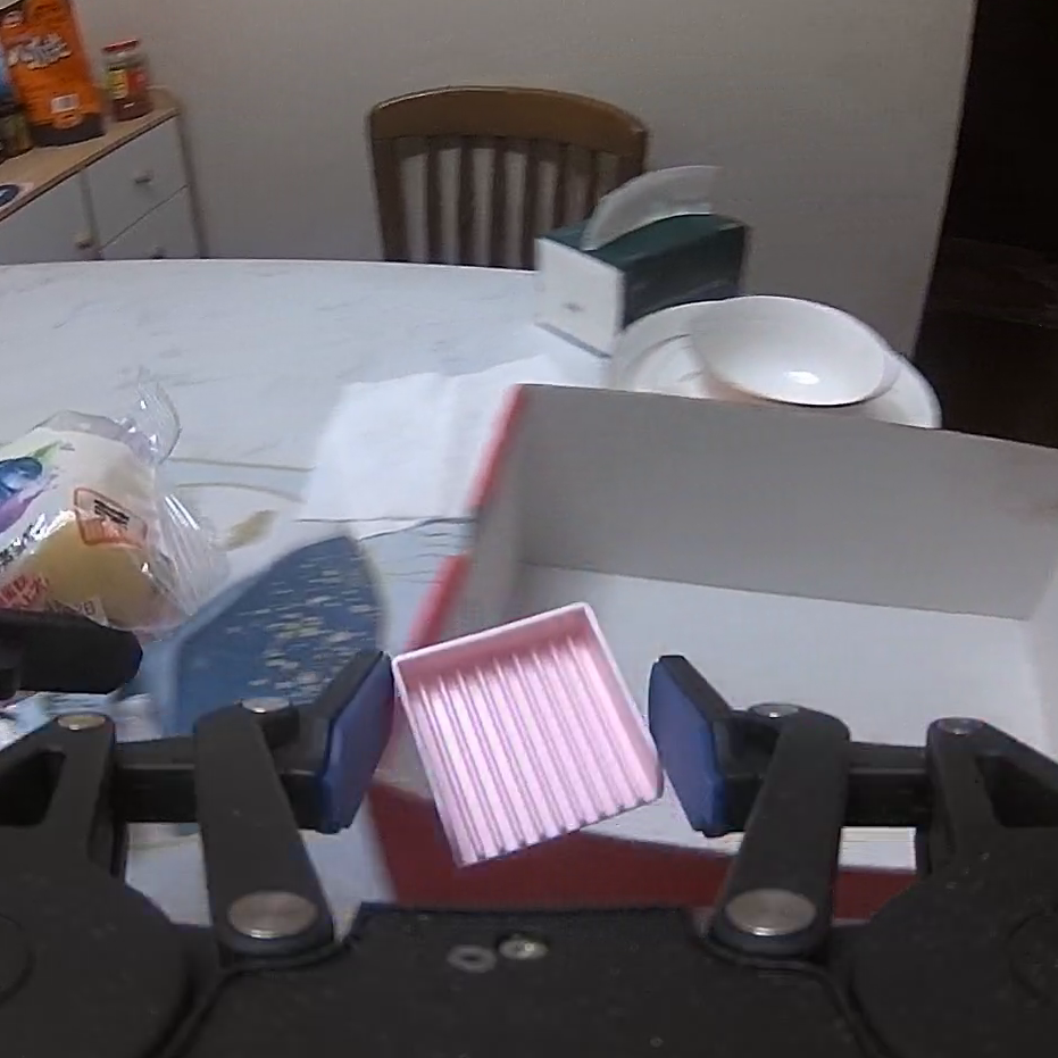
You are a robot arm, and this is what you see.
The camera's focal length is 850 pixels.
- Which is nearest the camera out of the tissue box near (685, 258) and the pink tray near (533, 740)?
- The pink tray
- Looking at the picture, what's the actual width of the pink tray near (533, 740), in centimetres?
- 4 cm
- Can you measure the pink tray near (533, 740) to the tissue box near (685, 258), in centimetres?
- 51 cm
